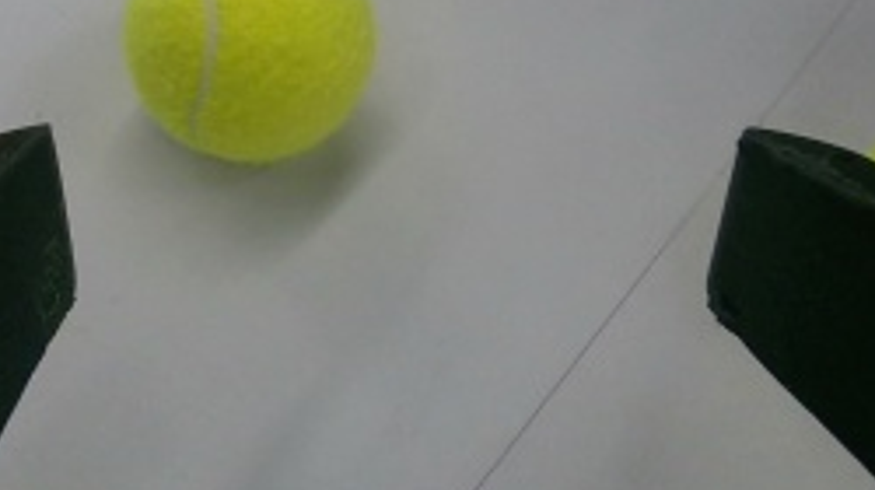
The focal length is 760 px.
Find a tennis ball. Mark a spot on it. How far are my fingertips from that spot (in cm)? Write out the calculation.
Where the fingertips would meet: at (376, 198), depth: about 10.8 cm
Tennis ball: at (246, 5), depth: about 17.5 cm
Ahead = object depth - fingertip depth = 17.5 - 10.8 = 6.7 cm
Right of the fingertips: about -2.7 cm
Down from the fingertips: about -4.7 cm
Total distance = sqrt(ahead^2 + right^2 + down^2) = sqrt(6.7^2 + (-2.7)^2 + (-4.7)^2) = 8.6 cm
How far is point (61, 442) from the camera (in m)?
0.18
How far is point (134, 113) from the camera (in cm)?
22.8
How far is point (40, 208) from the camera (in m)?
0.09
